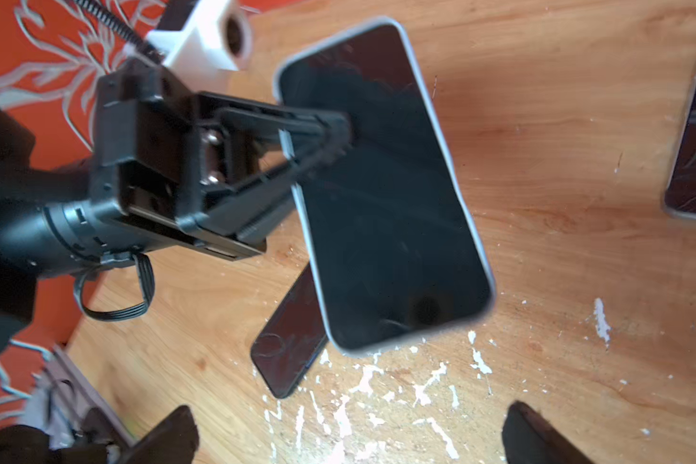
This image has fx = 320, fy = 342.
What width must the gripper clear to close on the dark-screened phone located at (x=385, y=193)?
Answer: 2.9 inches, roughly.
The dark-screened phone located at (x=385, y=193) is how far from the camera?
Answer: About 5.8 inches.
What is the longest dimension of the dark-screened phone located at (x=385, y=193)?
Answer: close to 5.8 inches
